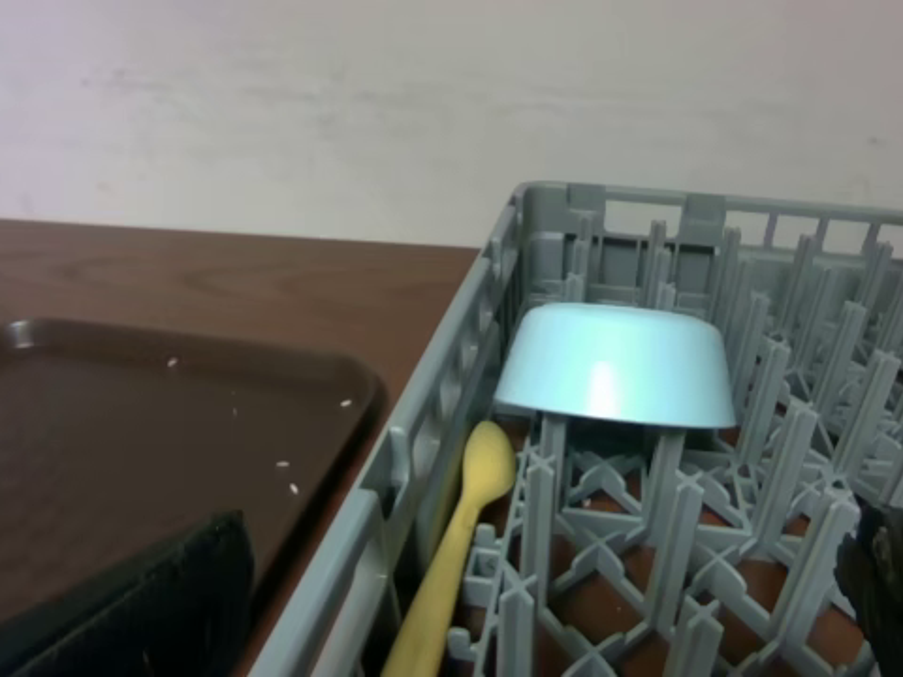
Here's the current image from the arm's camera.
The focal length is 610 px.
(1) How long is the white bowl, as best you can tell? Report lengths in centimetres. Use a full sentence.
Solution: The true length of the white bowl, not its pixel size, is 10.1 centimetres.
(2) Distance of the white bowl from the lens? Report lengths in centimetres. Use a full sentence.
Solution: The distance from the camera to the white bowl is 25.4 centimetres.
(3) How broad is the white bowl? Report lengths in centimetres. Use a full sentence.
Solution: The white bowl measures 5.0 centimetres across.
(4) How far from the cream-coloured spoon seen at [490, 459] is the white bowl seen at [610, 363]? Report lengths in centimetres. Use a full sentence.
Solution: The 3D distance between the white bowl seen at [610, 363] and the cream-coloured spoon seen at [490, 459] comes to 8.8 centimetres.
